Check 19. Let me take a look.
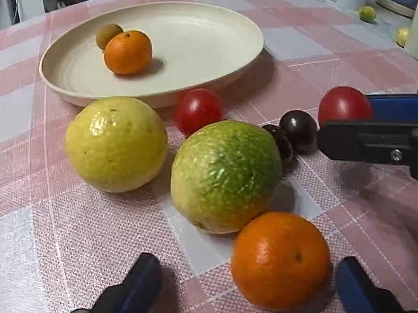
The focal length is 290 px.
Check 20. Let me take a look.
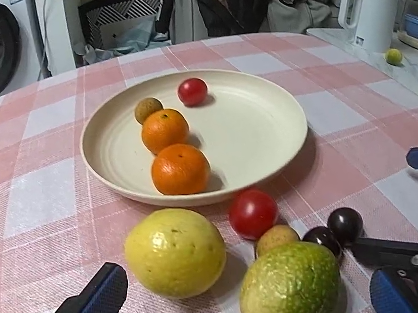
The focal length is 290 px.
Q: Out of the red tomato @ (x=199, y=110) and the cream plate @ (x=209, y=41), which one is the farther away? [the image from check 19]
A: I'd go with the cream plate.
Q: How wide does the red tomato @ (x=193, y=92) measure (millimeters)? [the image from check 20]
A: 31 mm wide.
